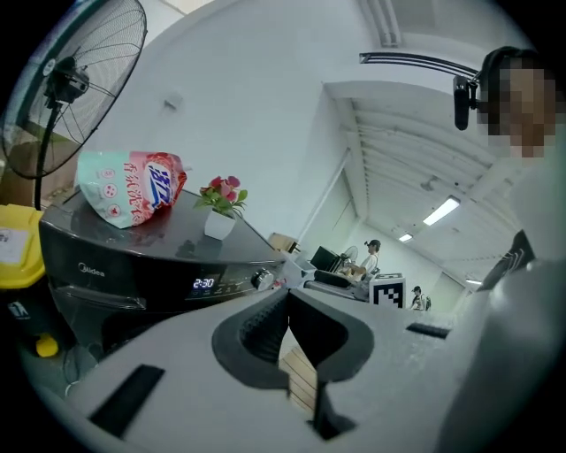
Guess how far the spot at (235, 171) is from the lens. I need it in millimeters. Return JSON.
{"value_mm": 945}
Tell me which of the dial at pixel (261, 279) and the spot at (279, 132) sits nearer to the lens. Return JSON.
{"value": "dial at pixel (261, 279)"}
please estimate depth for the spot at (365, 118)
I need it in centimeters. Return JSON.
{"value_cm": 136}
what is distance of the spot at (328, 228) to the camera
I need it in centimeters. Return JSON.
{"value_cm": 322}
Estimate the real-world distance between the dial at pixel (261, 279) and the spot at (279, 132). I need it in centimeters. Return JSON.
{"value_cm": 116}
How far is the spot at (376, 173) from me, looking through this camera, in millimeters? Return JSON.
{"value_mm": 2367}
